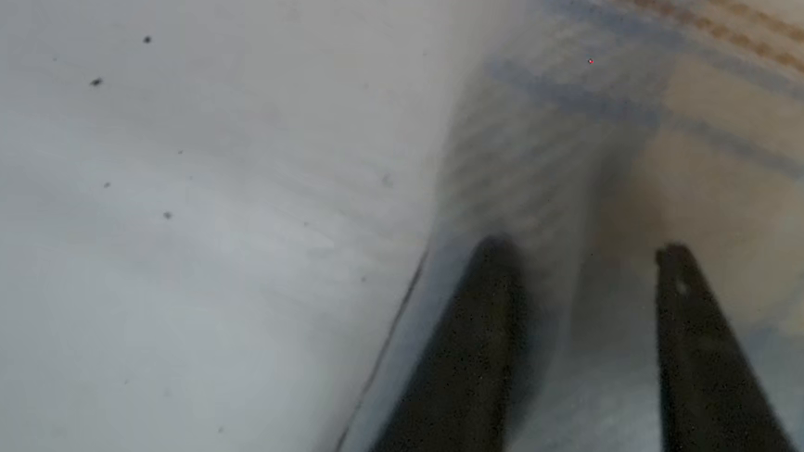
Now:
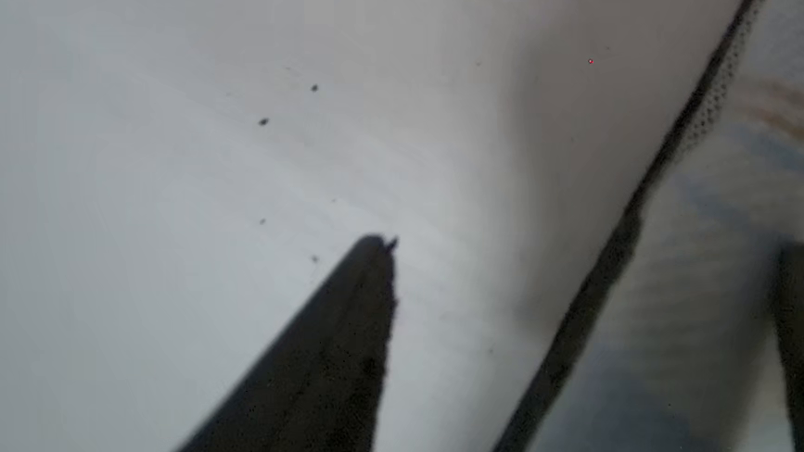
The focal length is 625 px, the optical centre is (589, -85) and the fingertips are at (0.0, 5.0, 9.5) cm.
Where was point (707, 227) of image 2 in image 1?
[502, 95]
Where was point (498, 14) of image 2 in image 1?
out of view
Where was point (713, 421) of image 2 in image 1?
[542, 283]
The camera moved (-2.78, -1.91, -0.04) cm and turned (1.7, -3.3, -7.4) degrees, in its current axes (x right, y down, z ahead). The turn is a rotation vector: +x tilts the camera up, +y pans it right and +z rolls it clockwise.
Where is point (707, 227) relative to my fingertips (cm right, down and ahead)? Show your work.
In image 1: (502, 95)
Lens distortion: small
With the camera's turn undone = (502, 95) rotated by (-1.7, 3.3, 7.4) degrees = (514, 103)
Disparity in x = 514 − 707 = -193 px
Pixels from centre = 514 − 589 = -75 px
Depth = (focal length × move right − pixels from centre × move ahead) ÷ disparity = (625 × (-2.78) − (-75) × (-0.04)) ÷ (-193) = (-1737.5 − 3) ÷ (-193) = -1740.5 ÷ (-193) = 9.0 cm
Right of the camera ≈ 1.7 cm
Down from the camera ≈ 4.2 cm
Offset = (right, down, depth) − fingertips = (1.7, 4.2, 9.0) − (0.0, 5.0, 9.5) = (1.7, -0.8, -0.5) cm
Between the fingers? yes
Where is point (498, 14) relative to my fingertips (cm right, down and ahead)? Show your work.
In image 1: out of view, so can't triangulate
Estimated depth ≈ 14.0 cm
Right of the camera = (x − centre x) × depth ÷ focal length = (498 − 589) × 14.0 ÷ 625 = -2.0 cm
Down from the camera = (y − centre y) × depth ÷ focal length = (14 − (-85)) × 14.0 ÷ 625 = 2.2 cm
Offset = (right, down, depth) − fingertips = (-2.0, 2.2, 14.0) − (0.0, 5.0, 9.5) = (-2.0, -2.8, 4.5) cm
Between the fingers? no
